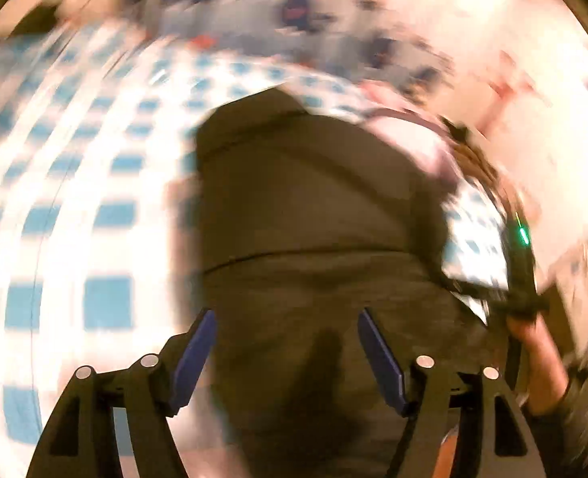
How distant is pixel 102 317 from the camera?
188 millimetres

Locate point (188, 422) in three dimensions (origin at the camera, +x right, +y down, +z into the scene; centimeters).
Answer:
(-9.3, 16.4, 16.4)

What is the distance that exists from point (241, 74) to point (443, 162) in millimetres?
630

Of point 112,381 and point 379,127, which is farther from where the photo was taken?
point 379,127

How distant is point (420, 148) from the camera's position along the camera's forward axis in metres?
0.573

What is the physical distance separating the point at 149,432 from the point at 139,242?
27.2cm

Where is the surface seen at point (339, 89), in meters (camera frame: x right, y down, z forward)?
(0.168, -0.542, 0.774)

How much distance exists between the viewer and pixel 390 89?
1.150m

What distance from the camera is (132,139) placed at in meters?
0.377

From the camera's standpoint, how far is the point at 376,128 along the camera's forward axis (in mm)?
611

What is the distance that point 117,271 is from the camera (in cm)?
22.7

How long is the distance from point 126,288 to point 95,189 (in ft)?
0.598

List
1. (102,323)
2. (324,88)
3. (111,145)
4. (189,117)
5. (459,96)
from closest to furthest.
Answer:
(102,323), (111,145), (189,117), (324,88), (459,96)

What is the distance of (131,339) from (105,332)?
0.096ft

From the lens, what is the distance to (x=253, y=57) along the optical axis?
32.42 inches

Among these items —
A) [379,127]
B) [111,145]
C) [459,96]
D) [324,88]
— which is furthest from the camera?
[459,96]

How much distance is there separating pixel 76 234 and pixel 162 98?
1.367 feet

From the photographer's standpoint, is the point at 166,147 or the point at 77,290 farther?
the point at 166,147

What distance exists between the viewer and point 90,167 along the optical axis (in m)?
0.298

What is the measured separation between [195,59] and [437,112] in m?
1.588

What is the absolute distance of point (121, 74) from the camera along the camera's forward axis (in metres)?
0.442

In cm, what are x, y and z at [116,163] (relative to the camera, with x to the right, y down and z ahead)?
(-29.5, -13.0, 32.7)

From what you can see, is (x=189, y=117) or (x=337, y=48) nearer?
(x=189, y=117)
